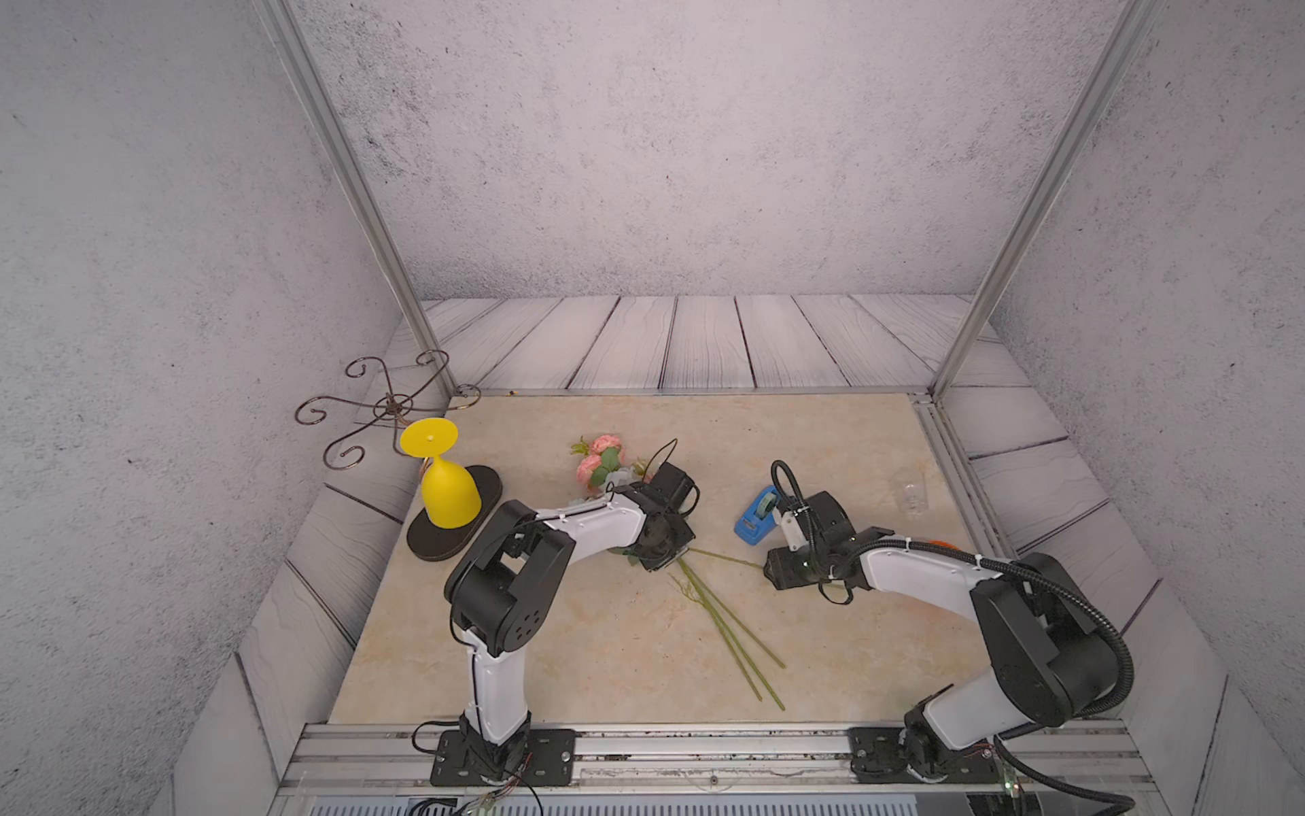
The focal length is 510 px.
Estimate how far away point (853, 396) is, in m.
1.234
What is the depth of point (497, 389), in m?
1.274
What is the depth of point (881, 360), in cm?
121.6
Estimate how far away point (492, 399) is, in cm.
123.9
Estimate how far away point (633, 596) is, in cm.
91.2
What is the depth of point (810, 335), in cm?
116.4
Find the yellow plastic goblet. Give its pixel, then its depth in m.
(448, 494), 0.770 m
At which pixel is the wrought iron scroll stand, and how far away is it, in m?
(393, 406), 0.774 m
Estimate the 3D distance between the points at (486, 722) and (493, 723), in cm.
0.9
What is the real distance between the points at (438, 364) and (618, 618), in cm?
71.6
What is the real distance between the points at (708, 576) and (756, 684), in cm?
19.3
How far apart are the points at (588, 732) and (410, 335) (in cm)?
85.4
